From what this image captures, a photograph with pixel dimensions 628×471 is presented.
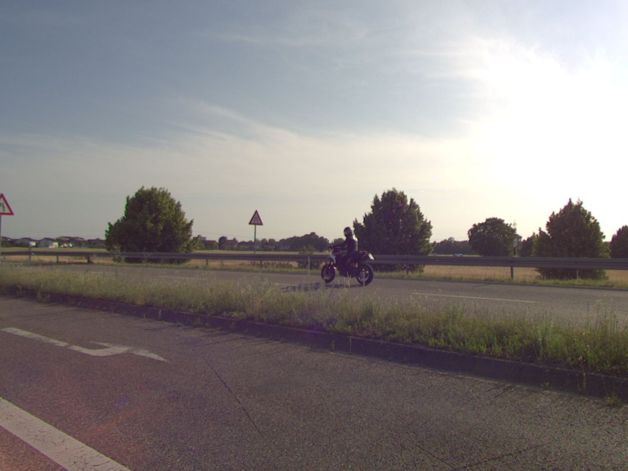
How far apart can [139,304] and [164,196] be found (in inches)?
1114

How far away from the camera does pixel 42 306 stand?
41.5 ft

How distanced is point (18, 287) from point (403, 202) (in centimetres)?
2125

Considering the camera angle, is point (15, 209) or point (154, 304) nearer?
point (154, 304)

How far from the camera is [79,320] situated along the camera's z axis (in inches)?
400

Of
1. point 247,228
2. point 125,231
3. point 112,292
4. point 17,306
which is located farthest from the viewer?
point 125,231

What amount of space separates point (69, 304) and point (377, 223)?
2075 cm

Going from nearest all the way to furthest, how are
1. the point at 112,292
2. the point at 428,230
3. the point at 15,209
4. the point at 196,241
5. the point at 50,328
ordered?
the point at 50,328, the point at 112,292, the point at 15,209, the point at 428,230, the point at 196,241

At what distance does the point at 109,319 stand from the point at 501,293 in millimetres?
9086

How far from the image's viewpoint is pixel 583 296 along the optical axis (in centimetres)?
1165

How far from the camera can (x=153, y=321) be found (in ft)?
31.8

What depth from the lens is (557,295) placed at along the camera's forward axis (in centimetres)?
1189

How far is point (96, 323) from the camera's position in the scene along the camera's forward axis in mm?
9659

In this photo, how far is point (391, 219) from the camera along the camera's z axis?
3115 centimetres

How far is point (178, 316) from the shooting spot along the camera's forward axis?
9.45 metres

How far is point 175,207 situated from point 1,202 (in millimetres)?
20478

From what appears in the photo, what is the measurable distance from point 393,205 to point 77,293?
69.5 feet

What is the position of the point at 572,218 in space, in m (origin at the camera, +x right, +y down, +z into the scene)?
(16.13, -1.05, 30.64)

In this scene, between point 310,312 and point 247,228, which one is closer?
point 310,312

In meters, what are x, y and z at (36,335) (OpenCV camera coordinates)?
(-4.51, 1.59, 8.73)

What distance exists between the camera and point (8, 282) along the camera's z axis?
51.9 ft

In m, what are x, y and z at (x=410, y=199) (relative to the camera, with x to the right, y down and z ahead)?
(6.01, -2.14, 31.41)

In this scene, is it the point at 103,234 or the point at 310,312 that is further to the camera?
the point at 103,234
